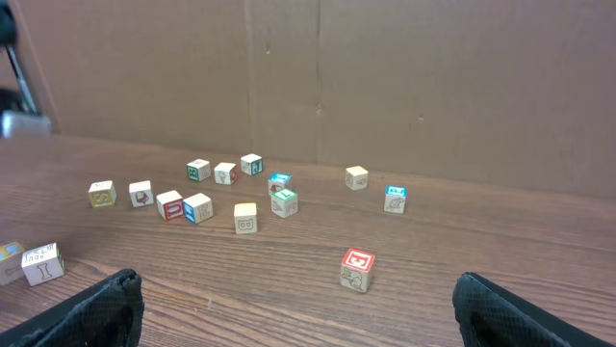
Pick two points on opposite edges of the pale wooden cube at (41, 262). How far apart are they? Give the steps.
Real size ≈ 3.7 cm
Edges: (37, 249), (47, 280)
Apparent size = sqrt((47 - 37)^2 + (280 - 249)^2) = 33 px
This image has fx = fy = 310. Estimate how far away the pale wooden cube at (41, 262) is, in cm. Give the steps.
Distance = focal length * real size / apparent size = 310 * 3.7 / 33 = 34.8 cm
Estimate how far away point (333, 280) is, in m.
0.35
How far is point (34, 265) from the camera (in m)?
0.34
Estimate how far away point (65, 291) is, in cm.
33.6
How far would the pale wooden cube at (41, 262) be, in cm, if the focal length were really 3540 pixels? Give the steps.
Distance = focal length * real size / apparent size = 3540 * 3.7 / 33 = 396.9 cm
